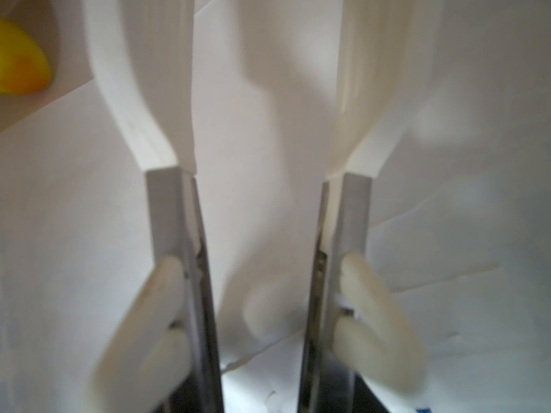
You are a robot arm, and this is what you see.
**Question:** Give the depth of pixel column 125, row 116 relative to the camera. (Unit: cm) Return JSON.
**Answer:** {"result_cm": 5.1}

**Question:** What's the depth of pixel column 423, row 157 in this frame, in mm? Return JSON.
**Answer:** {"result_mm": 113}

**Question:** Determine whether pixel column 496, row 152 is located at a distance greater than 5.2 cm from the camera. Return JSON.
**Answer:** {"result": true}

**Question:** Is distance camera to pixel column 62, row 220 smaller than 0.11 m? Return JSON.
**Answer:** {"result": false}

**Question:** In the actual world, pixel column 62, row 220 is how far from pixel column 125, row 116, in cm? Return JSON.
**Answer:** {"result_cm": 15.9}

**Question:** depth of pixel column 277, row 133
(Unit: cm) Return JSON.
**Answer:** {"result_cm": 12.0}

